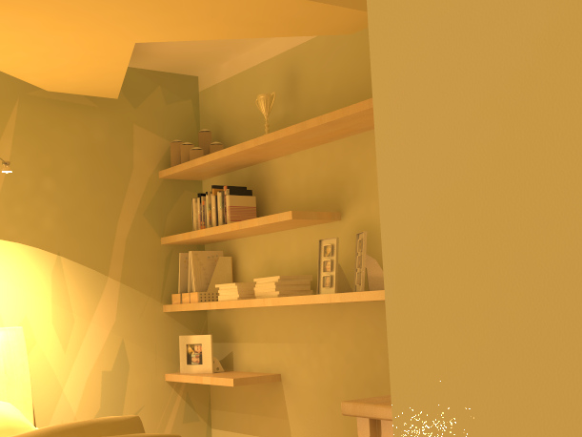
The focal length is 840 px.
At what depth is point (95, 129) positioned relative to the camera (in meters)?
4.87

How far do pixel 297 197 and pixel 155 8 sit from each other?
4.57 feet

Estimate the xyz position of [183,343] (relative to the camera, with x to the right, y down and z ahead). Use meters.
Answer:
(-0.63, 0.72, 4.91)

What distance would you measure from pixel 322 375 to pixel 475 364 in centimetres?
346

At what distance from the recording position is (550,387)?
77 centimetres

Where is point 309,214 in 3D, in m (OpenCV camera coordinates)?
(0.09, -0.02, 4.03)

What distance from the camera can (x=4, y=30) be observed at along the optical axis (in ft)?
11.7

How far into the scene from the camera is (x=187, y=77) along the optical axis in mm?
5275

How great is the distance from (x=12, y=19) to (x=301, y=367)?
2196 millimetres

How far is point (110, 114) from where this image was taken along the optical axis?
493 cm

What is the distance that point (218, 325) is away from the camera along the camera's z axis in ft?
16.6

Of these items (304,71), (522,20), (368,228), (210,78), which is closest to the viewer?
(522,20)

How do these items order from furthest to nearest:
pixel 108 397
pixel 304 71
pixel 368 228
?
pixel 108 397 > pixel 304 71 > pixel 368 228

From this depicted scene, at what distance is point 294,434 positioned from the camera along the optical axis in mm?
4418

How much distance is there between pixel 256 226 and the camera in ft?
13.9

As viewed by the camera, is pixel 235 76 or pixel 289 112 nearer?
pixel 289 112

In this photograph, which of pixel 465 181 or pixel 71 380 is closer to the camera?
pixel 465 181

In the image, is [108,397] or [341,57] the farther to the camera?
[108,397]

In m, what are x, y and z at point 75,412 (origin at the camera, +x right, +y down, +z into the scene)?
(-1.18, 1.06, 4.61)

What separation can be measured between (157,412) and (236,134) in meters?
1.68

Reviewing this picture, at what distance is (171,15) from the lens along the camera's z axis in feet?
11.5

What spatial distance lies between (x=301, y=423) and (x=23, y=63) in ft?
7.45

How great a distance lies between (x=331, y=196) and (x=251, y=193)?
61cm
